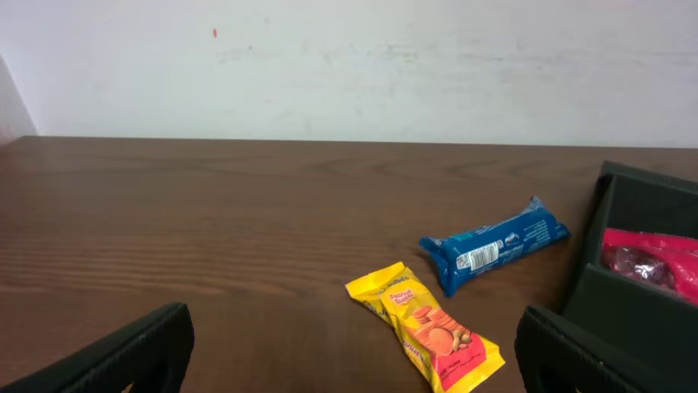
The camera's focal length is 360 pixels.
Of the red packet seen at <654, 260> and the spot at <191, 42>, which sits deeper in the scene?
The spot at <191, 42>, it's more distant.

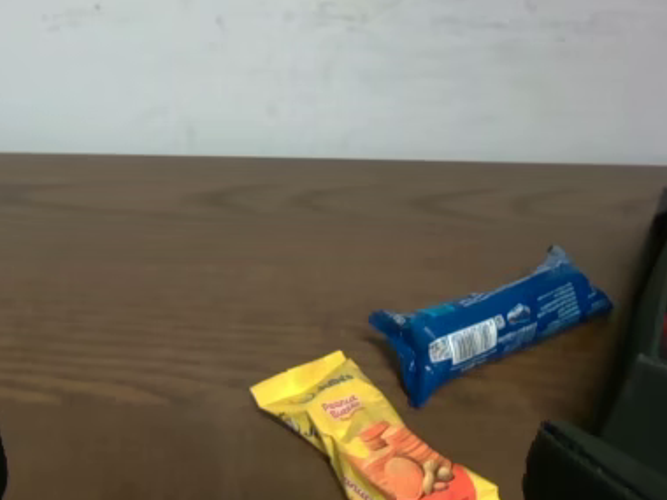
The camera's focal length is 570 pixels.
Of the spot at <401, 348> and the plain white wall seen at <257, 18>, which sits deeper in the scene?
The plain white wall seen at <257, 18>, it's more distant.

